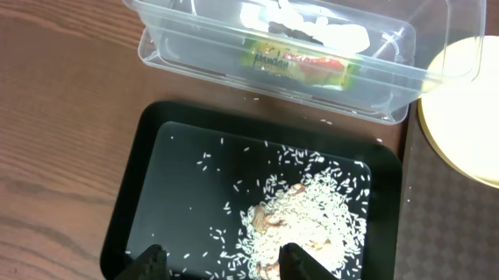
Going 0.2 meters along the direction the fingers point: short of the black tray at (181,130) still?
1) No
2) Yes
2) Yes
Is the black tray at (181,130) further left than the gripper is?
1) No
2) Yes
2) Yes
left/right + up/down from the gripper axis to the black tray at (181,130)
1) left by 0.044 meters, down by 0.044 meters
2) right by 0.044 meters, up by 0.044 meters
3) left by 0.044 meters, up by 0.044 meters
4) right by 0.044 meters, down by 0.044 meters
1) left by 0.044 meters, down by 0.044 meters
